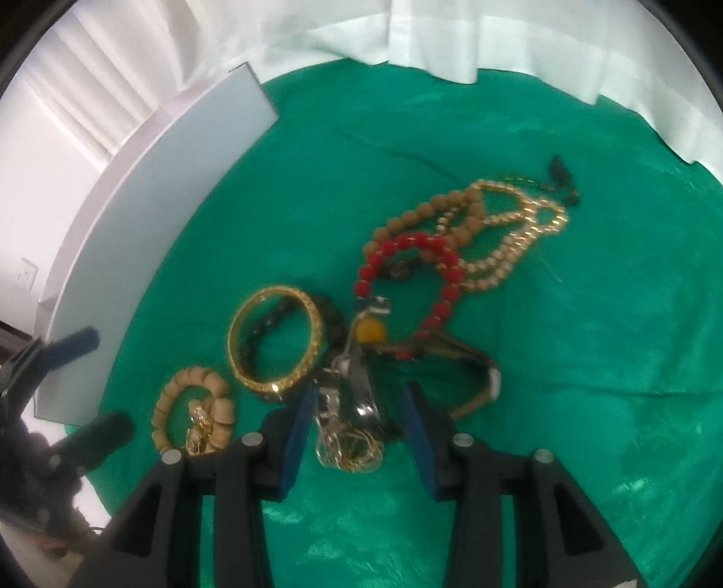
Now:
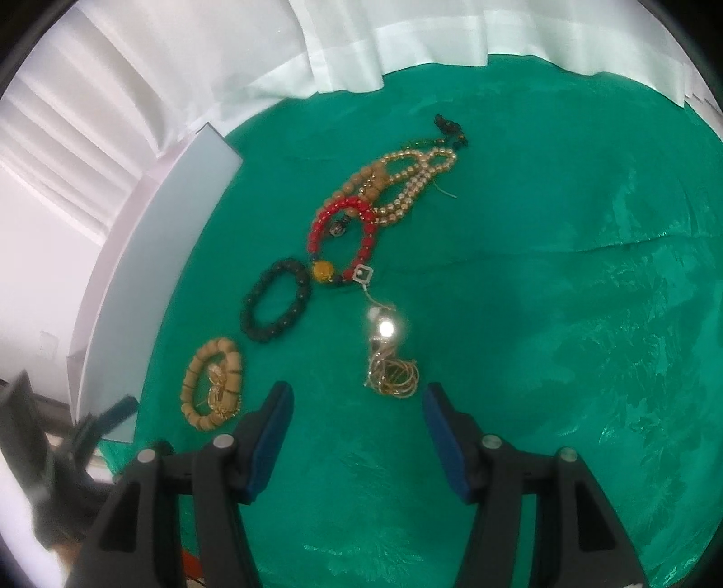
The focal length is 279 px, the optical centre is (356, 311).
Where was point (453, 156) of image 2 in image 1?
[563, 218]
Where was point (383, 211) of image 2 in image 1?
[472, 269]
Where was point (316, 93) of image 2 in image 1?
[386, 62]
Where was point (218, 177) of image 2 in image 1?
[243, 132]
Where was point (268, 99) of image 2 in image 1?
[326, 54]
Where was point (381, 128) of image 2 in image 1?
[472, 137]
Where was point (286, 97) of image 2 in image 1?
[348, 57]
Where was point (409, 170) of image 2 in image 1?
[510, 217]
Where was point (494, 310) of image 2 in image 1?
[563, 449]
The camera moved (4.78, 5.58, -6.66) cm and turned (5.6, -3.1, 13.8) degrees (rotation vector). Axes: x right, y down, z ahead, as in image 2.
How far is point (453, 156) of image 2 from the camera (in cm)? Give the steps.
In image 1: (563, 218)
Lens distortion: too large to triangulate
Depth ≈ 21.3 cm
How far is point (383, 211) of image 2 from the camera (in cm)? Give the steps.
In image 1: (472, 269)
Lens distortion: too large to triangulate
Depth ≈ 21.7 cm
